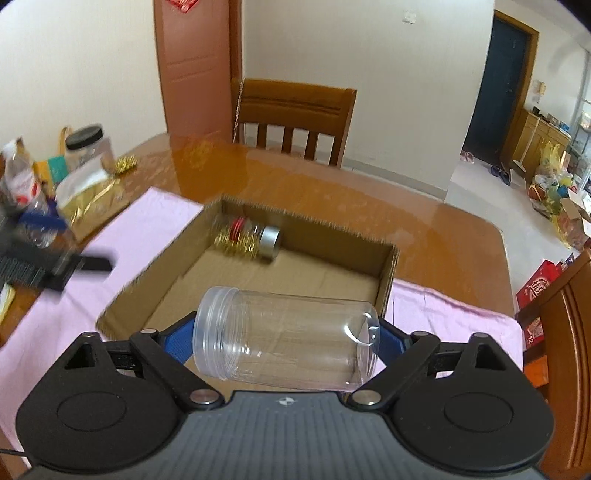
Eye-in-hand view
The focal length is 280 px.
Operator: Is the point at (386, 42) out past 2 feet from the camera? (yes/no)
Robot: Yes
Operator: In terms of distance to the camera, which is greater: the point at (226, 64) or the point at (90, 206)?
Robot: the point at (226, 64)
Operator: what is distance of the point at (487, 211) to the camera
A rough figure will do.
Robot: Estimated at 6 feet.
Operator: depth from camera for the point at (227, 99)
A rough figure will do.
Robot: 6 feet from the camera.
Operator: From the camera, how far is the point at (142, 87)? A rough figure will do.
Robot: That's 4 feet.
